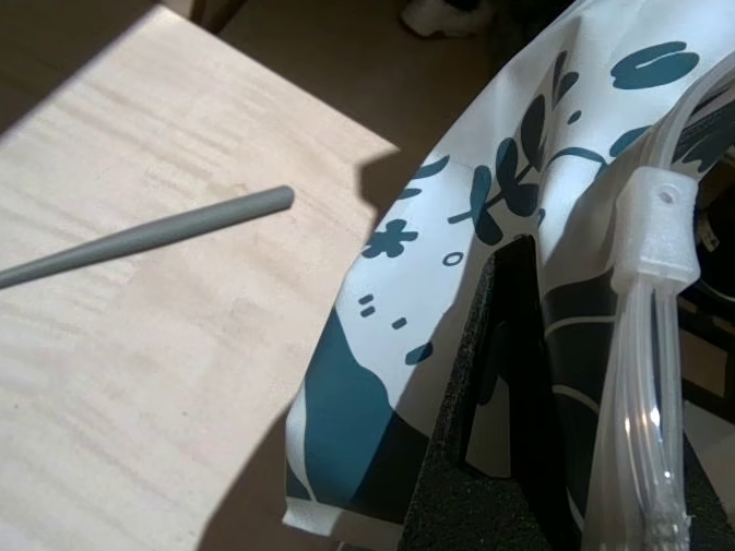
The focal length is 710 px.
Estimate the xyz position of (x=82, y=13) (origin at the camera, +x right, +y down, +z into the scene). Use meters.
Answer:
(-0.140, -0.131, 0.382)

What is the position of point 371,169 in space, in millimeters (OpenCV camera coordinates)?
(4, -58, 396)

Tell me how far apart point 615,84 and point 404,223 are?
5.2 cm

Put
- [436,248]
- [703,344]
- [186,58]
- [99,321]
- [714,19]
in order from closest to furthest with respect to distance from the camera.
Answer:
[714,19], [436,248], [99,321], [186,58], [703,344]

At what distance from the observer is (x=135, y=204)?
0.336 m

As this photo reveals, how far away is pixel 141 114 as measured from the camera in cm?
36.3

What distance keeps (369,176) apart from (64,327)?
170mm

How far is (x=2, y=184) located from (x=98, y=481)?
134 mm

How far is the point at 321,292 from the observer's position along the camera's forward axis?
34.4cm

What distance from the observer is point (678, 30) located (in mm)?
106

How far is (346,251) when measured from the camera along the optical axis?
1.188ft

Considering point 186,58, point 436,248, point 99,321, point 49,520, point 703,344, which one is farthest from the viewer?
point 703,344

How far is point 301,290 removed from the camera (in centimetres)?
34.2

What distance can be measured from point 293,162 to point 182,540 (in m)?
0.193

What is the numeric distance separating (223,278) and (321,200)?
0.233 ft

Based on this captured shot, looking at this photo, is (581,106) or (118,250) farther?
(118,250)

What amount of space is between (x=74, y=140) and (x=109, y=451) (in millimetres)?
146

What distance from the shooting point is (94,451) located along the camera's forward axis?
276mm

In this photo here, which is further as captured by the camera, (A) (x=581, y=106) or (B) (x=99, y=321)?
(B) (x=99, y=321)

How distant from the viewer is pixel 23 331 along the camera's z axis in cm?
29.1

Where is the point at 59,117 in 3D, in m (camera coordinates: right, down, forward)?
(-0.137, -0.071, 0.346)

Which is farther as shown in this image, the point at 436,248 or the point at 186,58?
the point at 186,58

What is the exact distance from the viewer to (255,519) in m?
0.282
